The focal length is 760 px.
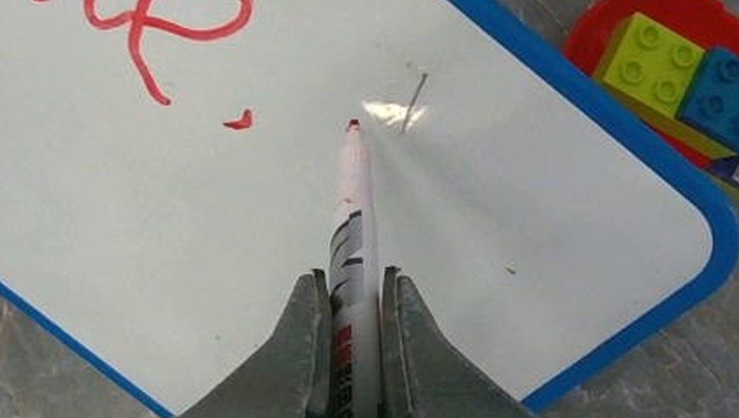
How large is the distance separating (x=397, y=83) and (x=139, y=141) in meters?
0.09

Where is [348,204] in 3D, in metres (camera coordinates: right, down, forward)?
(-0.004, -0.001, 0.158)

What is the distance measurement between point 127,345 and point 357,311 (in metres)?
0.19

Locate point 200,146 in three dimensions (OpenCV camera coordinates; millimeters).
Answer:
(-50, -18, 223)

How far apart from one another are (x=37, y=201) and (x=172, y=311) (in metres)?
0.06

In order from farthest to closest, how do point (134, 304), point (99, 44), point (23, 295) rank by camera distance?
point (23, 295) → point (134, 304) → point (99, 44)

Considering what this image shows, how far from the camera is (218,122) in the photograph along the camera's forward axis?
217mm

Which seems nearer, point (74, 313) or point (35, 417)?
point (74, 313)

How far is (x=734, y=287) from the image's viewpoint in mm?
352

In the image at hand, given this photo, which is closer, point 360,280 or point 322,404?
point 322,404

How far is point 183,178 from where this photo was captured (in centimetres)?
23.2

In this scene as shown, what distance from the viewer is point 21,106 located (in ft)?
0.78

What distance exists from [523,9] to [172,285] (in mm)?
199

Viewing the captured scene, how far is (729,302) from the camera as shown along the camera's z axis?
0.35 m

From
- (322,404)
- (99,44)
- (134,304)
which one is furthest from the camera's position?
(134,304)

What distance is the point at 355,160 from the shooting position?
178 mm

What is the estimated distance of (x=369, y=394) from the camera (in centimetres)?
10.2

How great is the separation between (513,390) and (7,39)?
0.19 m

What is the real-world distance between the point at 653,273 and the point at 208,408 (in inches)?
5.76

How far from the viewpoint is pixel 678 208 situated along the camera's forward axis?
0.607 ft

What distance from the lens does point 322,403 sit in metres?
0.09

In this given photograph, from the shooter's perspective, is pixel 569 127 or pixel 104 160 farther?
pixel 104 160

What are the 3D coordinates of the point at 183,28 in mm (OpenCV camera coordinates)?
(-50, -48, 204)
